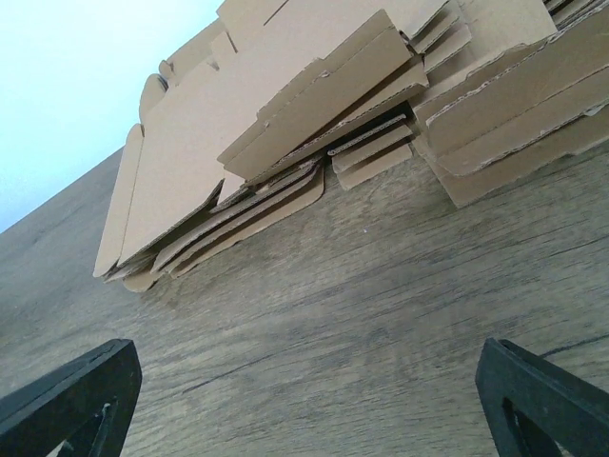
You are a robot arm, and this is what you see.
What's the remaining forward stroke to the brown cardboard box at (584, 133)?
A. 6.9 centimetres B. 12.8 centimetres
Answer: B
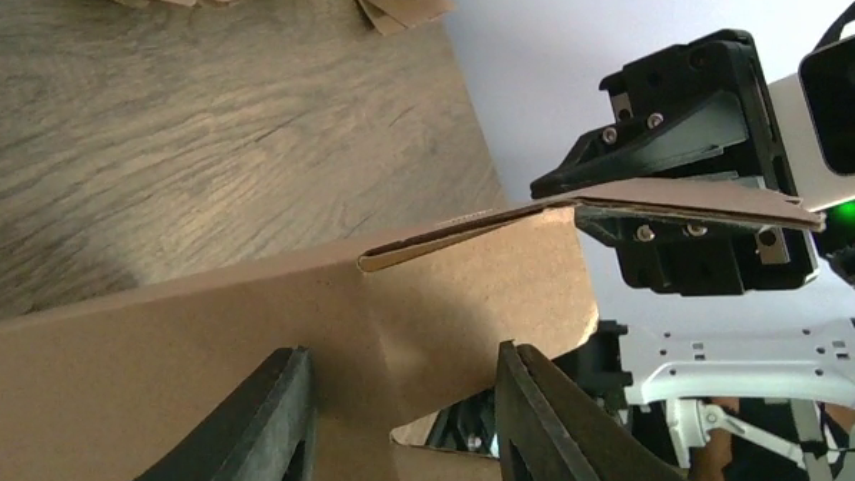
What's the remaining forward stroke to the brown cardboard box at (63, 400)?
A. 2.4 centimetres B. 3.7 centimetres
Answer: B
